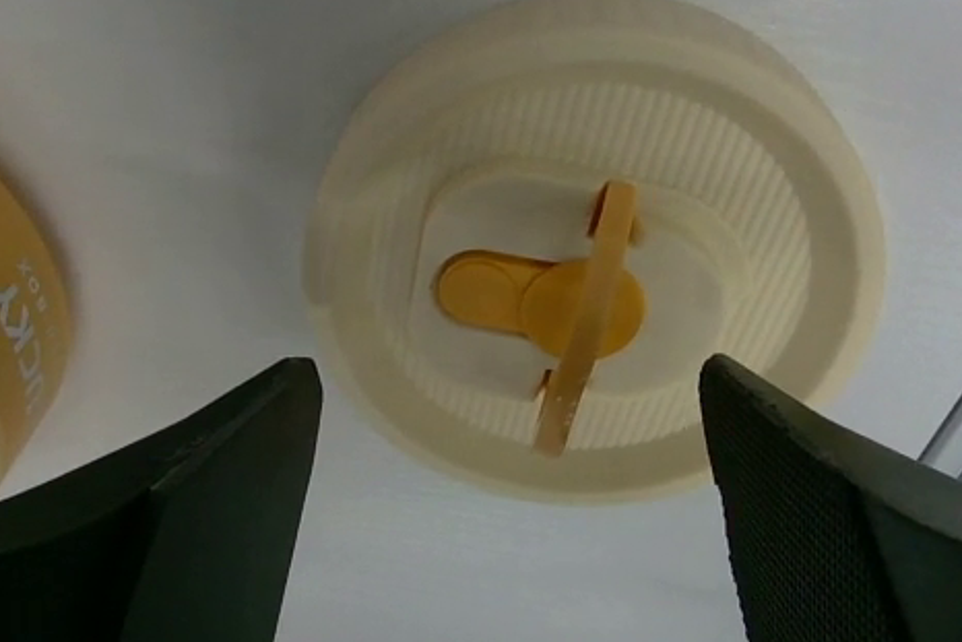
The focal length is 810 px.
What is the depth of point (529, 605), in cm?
24.7
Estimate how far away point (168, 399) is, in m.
0.204
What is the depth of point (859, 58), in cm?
14.9
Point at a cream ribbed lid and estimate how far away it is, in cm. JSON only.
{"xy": [490, 141], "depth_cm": 14.6}
